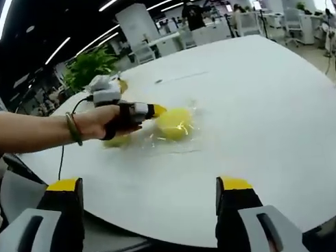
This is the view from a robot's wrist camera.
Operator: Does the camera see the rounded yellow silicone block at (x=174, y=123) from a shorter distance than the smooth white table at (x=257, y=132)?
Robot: no
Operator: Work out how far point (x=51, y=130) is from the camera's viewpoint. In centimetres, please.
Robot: I'd estimate 20.9 cm.
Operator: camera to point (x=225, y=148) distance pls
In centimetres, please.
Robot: Somewhere near 25.9 cm.
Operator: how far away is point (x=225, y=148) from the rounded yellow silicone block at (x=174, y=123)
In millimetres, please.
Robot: They're about 124 mm apart.
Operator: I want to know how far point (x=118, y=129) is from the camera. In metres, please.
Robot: The depth is 0.319 m.
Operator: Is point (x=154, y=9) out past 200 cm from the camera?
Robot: yes
